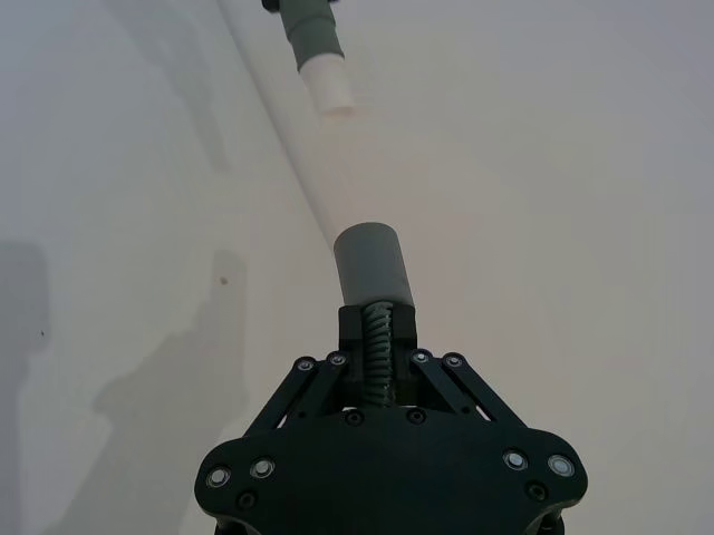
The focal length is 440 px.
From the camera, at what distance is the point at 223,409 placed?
0.766 ft

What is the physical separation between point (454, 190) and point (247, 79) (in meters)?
0.21

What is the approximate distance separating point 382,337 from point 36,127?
0.20 metres

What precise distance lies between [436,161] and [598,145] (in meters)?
0.14

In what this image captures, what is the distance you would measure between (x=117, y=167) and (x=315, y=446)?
0.20 m

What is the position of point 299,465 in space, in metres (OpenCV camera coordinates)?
(-0.014, 0.047, 0.104)

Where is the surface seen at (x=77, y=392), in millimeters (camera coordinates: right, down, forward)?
(-118, 53, 182)

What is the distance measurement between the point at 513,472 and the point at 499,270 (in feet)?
1.02

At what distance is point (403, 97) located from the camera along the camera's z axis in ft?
1.39

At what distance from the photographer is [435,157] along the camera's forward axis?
413mm

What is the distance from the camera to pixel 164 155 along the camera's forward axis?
27.0 cm

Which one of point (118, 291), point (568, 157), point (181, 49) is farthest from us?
point (568, 157)

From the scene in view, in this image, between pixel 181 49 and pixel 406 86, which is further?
pixel 406 86

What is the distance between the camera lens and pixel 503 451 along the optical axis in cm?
10.7

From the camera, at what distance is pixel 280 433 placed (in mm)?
113

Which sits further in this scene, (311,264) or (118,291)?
(311,264)

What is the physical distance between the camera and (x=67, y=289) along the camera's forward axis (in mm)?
195

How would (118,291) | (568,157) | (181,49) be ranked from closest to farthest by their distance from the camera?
(118,291)
(181,49)
(568,157)

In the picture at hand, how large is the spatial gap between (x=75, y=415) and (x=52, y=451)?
0.01m

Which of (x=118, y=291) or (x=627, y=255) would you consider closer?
(x=118, y=291)

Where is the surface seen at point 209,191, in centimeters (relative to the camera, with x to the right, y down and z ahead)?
(-9.9, -5.0, 28.9)

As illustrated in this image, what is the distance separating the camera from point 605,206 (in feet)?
1.26

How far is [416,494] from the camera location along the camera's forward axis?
97mm
